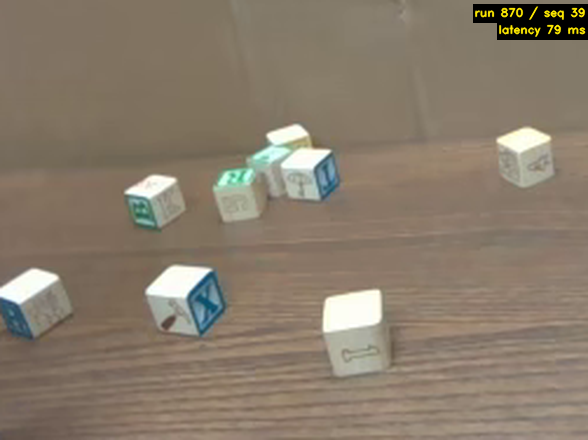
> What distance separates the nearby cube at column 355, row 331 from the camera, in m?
~0.391 m
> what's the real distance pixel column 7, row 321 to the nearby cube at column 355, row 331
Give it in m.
~0.244 m
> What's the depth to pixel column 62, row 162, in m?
~0.810 m
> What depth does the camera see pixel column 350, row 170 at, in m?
~0.626 m
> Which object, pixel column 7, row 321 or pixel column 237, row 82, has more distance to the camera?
pixel column 237, row 82
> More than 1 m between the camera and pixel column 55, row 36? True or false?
false
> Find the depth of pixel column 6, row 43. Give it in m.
~0.754 m
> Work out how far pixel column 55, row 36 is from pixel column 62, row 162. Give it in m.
~0.138 m
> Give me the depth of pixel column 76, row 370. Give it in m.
~0.459 m
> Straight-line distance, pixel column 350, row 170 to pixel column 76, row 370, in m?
~0.270 m
